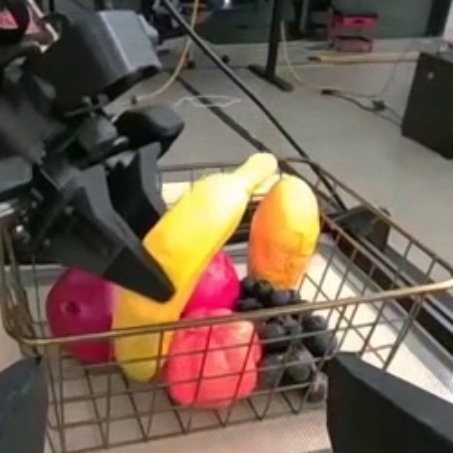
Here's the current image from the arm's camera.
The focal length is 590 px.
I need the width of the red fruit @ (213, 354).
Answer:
Close to 6.4 centimetres.
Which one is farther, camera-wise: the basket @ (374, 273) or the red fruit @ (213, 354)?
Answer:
That would be the basket.
